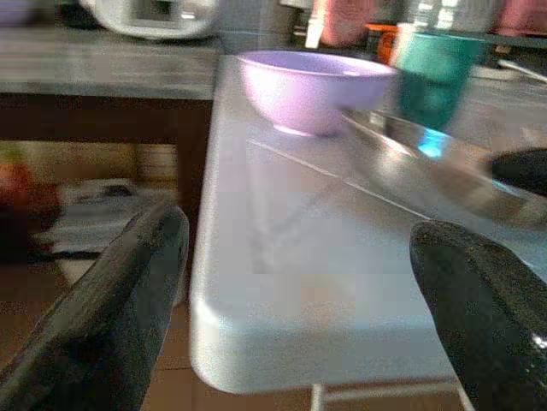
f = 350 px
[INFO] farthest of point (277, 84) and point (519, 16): point (519, 16)
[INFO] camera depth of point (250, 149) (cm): 29.4
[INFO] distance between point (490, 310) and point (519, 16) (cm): 101.6
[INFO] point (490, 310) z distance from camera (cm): 6.6
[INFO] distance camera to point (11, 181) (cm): 99.0
